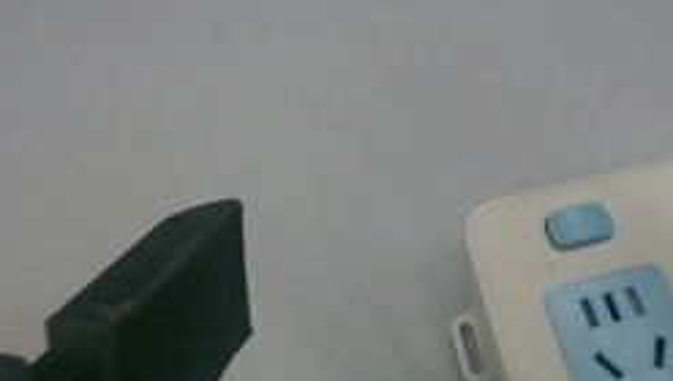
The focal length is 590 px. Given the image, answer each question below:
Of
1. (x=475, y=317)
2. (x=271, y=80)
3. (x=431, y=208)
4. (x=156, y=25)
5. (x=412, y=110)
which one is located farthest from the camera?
(x=156, y=25)

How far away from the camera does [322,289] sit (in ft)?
0.65

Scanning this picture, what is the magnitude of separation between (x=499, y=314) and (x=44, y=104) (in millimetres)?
208

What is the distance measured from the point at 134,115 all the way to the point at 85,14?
0.07m

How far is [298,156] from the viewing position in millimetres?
228

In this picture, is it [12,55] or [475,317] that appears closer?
[475,317]

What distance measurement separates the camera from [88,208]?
231 mm

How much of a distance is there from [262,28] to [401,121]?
0.271ft

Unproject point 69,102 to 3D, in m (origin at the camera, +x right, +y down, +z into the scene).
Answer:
(-0.108, -0.037, 0.263)

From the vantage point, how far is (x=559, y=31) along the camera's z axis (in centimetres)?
23.9

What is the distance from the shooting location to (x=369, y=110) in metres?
0.23

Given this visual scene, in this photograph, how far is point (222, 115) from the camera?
0.804 feet

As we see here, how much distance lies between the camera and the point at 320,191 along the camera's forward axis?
0.22 metres

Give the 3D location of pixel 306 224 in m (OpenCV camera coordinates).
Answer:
(-0.010, 0.012, 0.211)

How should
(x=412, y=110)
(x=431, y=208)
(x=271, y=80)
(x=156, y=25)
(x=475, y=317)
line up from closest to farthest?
(x=475, y=317), (x=431, y=208), (x=412, y=110), (x=271, y=80), (x=156, y=25)

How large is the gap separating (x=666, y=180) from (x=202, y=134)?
0.17 meters

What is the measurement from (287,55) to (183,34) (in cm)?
5.1

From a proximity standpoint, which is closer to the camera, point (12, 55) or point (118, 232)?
point (118, 232)

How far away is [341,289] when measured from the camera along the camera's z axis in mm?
196

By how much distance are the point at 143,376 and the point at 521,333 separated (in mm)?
104

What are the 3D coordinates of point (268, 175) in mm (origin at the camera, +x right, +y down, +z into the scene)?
(-24, -6, 225)

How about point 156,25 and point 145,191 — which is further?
point 156,25

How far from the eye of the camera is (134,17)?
0.29m
